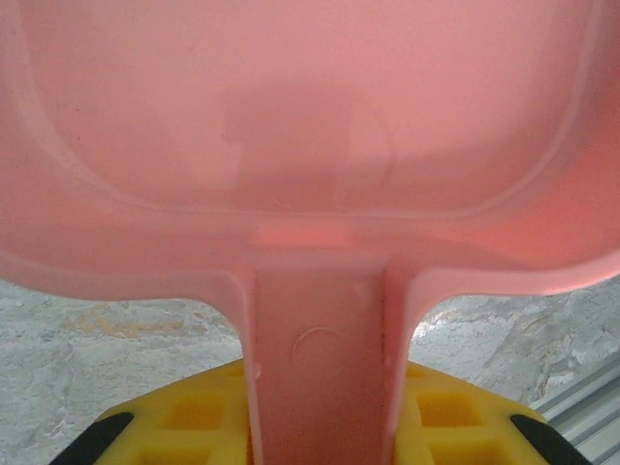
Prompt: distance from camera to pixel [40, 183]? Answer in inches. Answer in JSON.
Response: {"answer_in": 2.8}

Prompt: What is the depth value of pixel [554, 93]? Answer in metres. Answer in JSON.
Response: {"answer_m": 0.083}

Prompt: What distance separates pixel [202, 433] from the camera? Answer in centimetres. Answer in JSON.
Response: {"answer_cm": 6.0}

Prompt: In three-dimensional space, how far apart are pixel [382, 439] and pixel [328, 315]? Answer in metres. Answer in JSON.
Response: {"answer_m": 0.024}

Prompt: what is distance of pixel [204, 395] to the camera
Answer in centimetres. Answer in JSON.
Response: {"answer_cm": 7.0}

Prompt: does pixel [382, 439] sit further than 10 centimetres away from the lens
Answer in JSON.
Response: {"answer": false}

